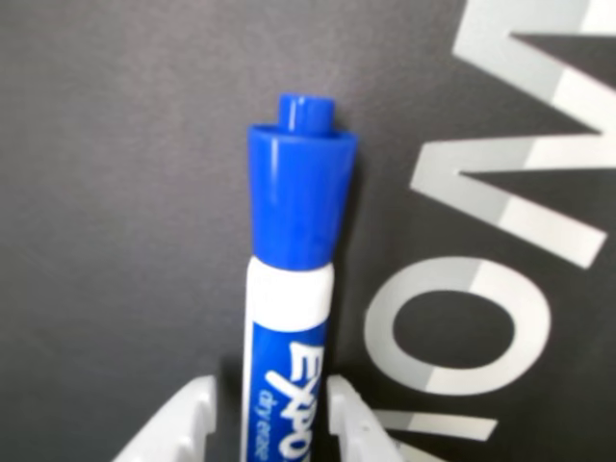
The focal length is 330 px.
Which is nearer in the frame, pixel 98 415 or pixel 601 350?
pixel 601 350

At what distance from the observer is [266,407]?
0.234 ft

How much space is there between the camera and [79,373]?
9.3cm

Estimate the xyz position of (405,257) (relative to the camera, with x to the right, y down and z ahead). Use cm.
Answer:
(2.1, 0.5, 6.9)

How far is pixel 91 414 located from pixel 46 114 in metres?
0.09

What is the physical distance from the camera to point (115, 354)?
89 mm

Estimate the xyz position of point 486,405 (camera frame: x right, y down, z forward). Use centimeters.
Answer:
(4.4, 4.2, 8.2)

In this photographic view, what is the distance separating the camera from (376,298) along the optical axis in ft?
0.24

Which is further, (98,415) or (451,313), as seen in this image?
(98,415)

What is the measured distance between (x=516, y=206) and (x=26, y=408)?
0.14 m

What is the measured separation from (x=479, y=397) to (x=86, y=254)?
0.327 ft

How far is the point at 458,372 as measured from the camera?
79mm

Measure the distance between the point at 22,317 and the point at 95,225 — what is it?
0.127 feet

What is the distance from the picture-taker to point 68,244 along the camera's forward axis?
0.08 meters

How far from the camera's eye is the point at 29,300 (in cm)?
8.4

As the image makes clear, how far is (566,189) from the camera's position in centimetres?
6.1

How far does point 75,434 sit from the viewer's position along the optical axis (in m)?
0.10

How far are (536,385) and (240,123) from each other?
0.09 meters

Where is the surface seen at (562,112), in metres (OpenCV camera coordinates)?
(0.043, -0.021, 0.056)

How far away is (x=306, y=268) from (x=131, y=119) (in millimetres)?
44

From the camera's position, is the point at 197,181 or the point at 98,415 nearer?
the point at 197,181
